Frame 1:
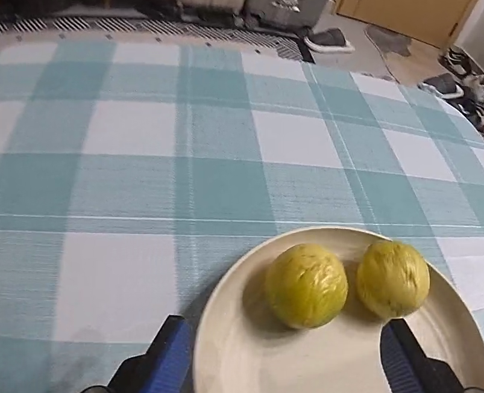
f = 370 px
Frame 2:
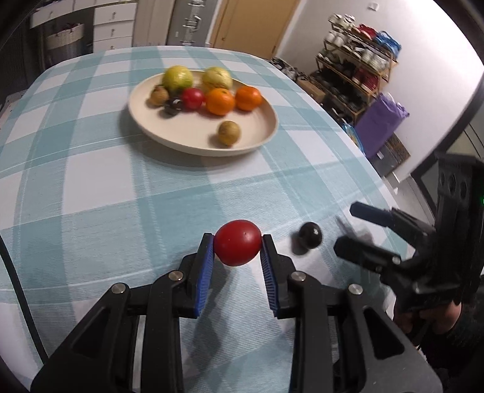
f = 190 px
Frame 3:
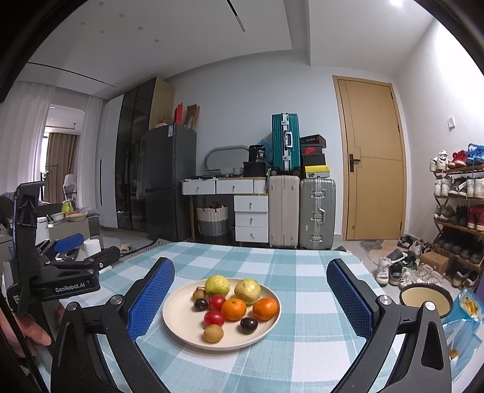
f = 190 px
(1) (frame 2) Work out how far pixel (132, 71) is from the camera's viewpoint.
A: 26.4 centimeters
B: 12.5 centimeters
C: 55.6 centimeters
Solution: A
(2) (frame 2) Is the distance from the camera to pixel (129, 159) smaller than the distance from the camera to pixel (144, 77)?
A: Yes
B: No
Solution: A
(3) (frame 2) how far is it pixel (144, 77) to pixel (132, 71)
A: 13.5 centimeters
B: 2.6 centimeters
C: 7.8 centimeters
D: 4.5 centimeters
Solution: D
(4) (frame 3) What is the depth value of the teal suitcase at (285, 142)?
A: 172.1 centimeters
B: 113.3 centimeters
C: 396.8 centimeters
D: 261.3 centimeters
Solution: A
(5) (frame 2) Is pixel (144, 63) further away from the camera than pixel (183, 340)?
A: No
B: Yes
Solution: B
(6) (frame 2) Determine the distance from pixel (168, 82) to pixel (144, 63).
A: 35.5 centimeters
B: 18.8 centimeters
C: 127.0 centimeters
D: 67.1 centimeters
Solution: B
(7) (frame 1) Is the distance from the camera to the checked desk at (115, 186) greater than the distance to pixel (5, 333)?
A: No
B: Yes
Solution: B
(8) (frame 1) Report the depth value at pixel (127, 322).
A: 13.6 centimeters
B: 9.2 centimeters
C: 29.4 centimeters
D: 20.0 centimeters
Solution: D
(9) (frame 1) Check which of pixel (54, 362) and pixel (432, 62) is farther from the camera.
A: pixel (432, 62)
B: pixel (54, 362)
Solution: A
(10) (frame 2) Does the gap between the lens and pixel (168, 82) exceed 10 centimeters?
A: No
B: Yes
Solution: B
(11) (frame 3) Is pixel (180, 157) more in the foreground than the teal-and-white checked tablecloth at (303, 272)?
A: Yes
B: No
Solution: B
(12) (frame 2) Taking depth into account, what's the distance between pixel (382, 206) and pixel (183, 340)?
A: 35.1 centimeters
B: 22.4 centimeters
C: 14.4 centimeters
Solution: A
